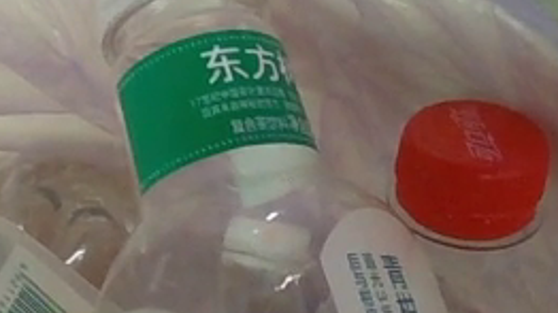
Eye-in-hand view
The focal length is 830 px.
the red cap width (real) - 3 centimetres
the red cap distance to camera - 17 centimetres
